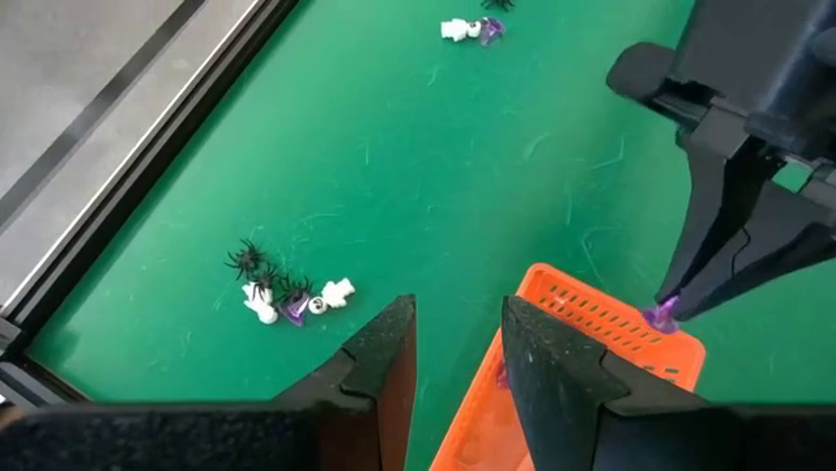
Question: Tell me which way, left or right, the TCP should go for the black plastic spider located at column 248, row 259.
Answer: left

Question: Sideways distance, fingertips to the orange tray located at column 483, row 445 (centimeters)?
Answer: 3.2 cm right

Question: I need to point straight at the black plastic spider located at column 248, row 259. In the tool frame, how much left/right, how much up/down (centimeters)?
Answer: 14.9 cm left; 7.5 cm down

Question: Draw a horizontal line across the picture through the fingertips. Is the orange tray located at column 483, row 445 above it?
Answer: no

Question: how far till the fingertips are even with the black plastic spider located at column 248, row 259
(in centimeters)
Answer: 21.5 cm

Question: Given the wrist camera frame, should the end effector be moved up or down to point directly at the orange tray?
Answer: down

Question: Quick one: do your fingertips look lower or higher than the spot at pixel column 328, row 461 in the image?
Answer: higher

